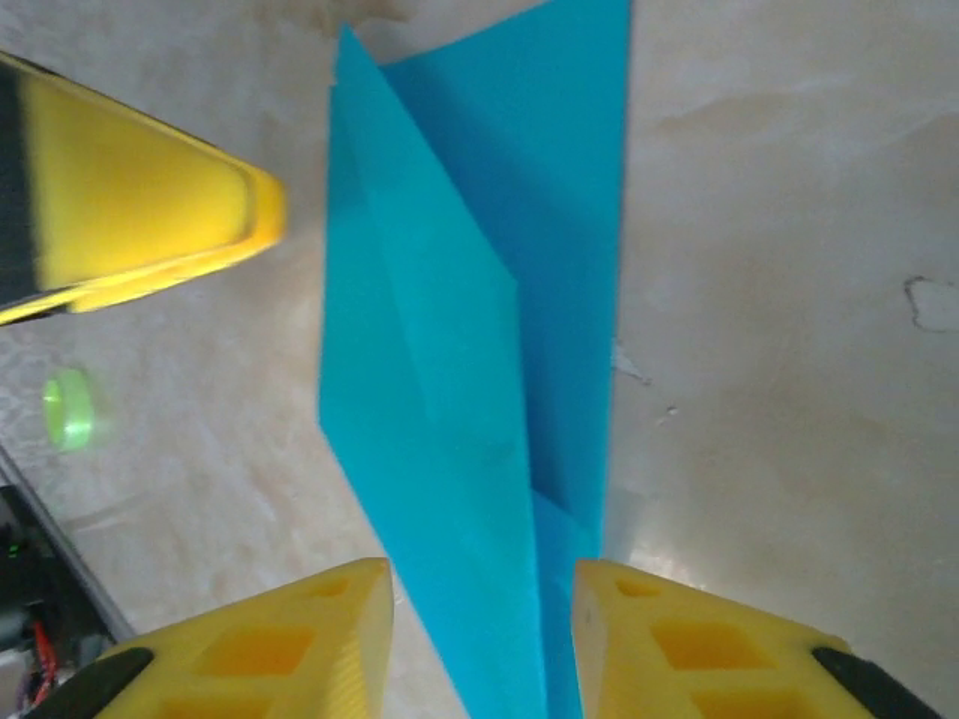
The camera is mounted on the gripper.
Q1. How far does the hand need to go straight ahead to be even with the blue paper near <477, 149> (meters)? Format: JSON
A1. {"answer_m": 0.077}

